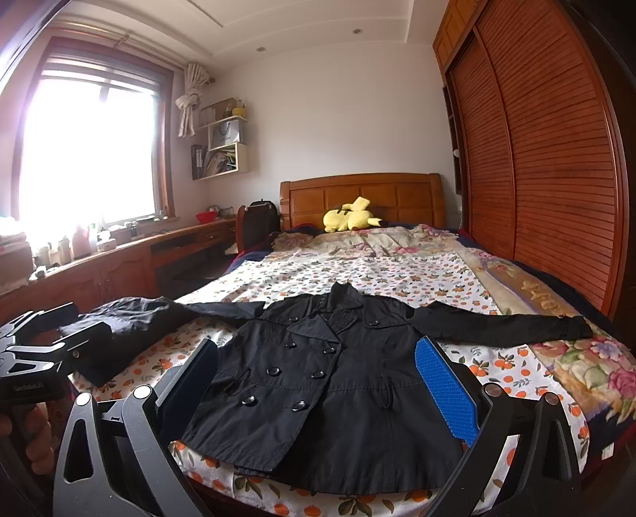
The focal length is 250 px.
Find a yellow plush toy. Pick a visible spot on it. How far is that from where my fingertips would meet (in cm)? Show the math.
Where the fingertips would meet: at (319, 338), depth ≈ 12.9 cm
Yellow plush toy: at (354, 216), depth ≈ 191.2 cm
Forward = object depth − fingertip depth = 191.2 − 12.9 = 178.3 cm
Right of the fingertips ≈ 29.2 cm
Down from the fingertips ≈ -47.5 cm
Total distance = √(forward² + right² + down²) = √(178.3² + 29.2² + (-47.5)²) = 186.8 cm
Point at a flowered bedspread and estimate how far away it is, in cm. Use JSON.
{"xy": [420, 266], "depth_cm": 105.7}
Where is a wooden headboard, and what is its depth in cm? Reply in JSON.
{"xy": [409, 198], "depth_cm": 196.0}
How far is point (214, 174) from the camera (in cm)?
216.3
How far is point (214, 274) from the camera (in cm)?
151.8
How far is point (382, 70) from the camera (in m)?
1.725
